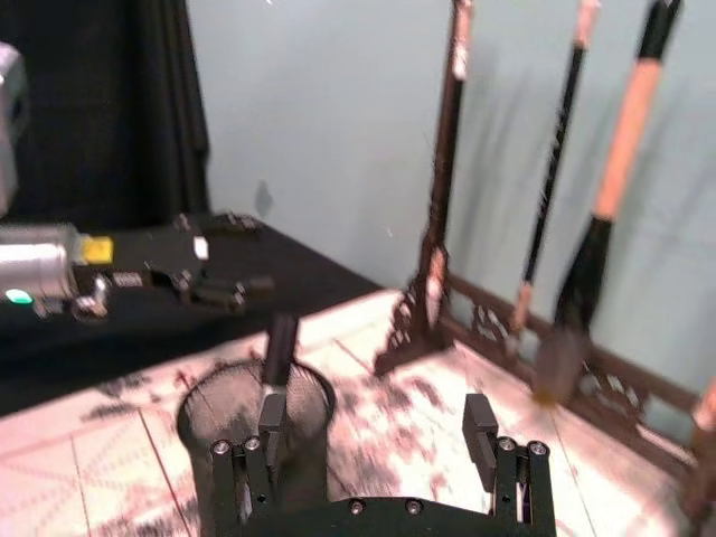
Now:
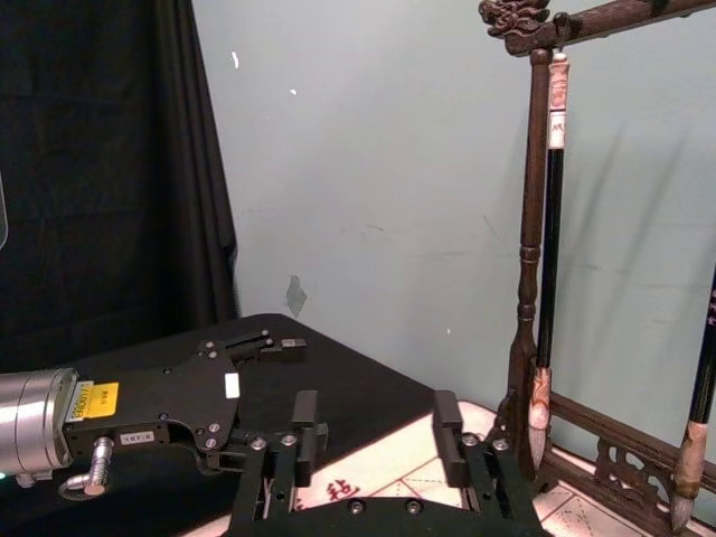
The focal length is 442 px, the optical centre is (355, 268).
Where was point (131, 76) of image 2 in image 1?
out of view
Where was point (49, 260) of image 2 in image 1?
[28, 149]
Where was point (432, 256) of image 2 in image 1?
[381, 166]
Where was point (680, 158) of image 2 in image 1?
[569, 93]
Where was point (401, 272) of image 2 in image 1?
[355, 180]
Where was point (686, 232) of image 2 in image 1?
[566, 154]
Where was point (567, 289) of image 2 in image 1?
[481, 198]
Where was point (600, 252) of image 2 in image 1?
[506, 168]
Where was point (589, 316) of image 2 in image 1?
[493, 220]
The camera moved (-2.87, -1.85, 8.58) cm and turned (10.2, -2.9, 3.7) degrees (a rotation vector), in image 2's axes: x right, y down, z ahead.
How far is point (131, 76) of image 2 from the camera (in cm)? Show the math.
Same point in image 1: out of view, so can't triangulate
Depth ≈ 79.7 cm
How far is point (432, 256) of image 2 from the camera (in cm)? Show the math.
Same point in image 1: (381, 166)
Lens distortion: small
With the camera's turn undone = (381, 166) rotated by (-10.2, 2.9, -3.7) degrees = (399, 244)
Shift in x = 399 - 432 = -33 px
Pixels from centre = 399 - 355 = 44 px
Depth = (focal length · move right - pixels from centre · move ahead) / shift = (442 · (-2.87) - 44 · 8.58) / (-33) = (-1268.54 - 377.52) / (-33) = -1646.06 / (-33) = 49.9 cm
